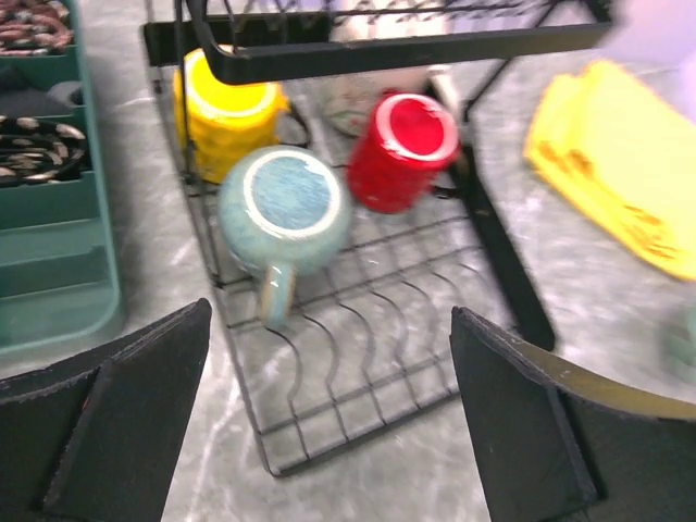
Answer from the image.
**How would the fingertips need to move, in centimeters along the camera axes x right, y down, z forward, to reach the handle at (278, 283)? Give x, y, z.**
(-4.4, -0.3, 16.6)

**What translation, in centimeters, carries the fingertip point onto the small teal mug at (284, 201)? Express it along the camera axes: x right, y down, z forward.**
(-4.0, -6.4, 16.7)

